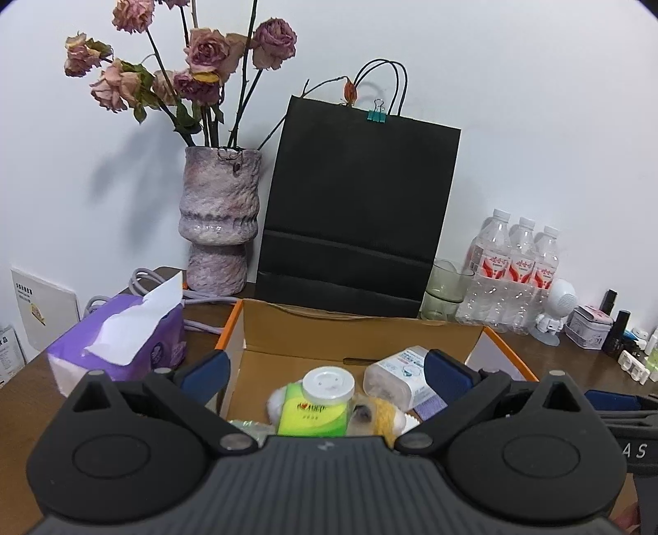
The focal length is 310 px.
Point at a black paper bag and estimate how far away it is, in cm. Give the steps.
Location: (357, 209)
Edges: (269, 196), (442, 230)
Apparent size = √((442 - 269)² + (230 - 196)²) = 176 px
Actual size ≈ 24.8 cm
Depth = focal length · actual size / apparent size = 310 · 24.8 / 176 = 43.7 cm
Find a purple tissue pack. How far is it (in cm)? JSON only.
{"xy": [118, 341], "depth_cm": 20.9}
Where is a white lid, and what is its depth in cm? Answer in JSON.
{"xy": [318, 401], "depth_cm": 21.2}
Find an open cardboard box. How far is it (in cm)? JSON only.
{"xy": [353, 329], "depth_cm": 36.5}
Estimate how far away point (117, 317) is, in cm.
23.6
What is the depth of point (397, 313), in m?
0.46
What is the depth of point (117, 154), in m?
0.52
